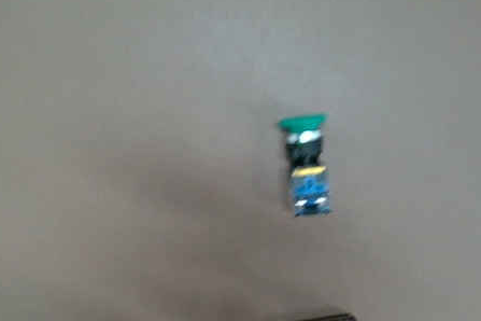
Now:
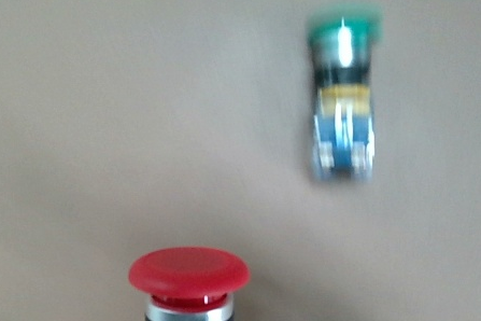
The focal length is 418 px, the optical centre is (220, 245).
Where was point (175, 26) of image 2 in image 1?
[189, 121]
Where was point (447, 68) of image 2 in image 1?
[373, 128]
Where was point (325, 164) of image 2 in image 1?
[300, 204]
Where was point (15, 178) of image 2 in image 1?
[92, 233]
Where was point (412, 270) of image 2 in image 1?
[367, 260]
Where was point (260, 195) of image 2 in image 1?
[261, 224]
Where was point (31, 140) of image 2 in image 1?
[100, 207]
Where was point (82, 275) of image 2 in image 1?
[147, 291]
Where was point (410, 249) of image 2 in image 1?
[364, 246]
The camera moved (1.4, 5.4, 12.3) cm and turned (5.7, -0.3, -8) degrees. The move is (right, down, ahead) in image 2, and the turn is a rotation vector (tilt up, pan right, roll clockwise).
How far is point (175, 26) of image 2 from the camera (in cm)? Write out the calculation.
Same point in image 1: (189, 121)
Lens distortion: small
Without the rotation = (189, 121) rotated by (-5.7, 0.3, 8) degrees = (206, 162)
Shift in y = 162 - 26 = 136 px
Pixels from centre = 162 - 245 = -83 px
Depth = (focal length * move down - pixels from centre * move ahead) / shift = (418 * 5.4 - (-83) * 12.3) / 136 = (2257.2 - (-1020.9)) / 136 = 3278.1 / 136 = 24.1 cm
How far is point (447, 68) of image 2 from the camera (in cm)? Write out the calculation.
Same point in image 1: (373, 128)
Lens distortion: small
Without the rotation = (373, 128) rotated by (-5.7, 0.3, 8) degrees = (384, 193)
Shift in y = 193 - 68 = 125 px
Pixels from centre = 193 - 245 = -52 px
Depth = (focal length * move down - pixels from centre * move ahead) / shift = (418 * 5.4 - (-52) * 12.3) / 125 = (2257.2 - (-639.6)) / 125 = 2896.8 / 125 = 23.2 cm
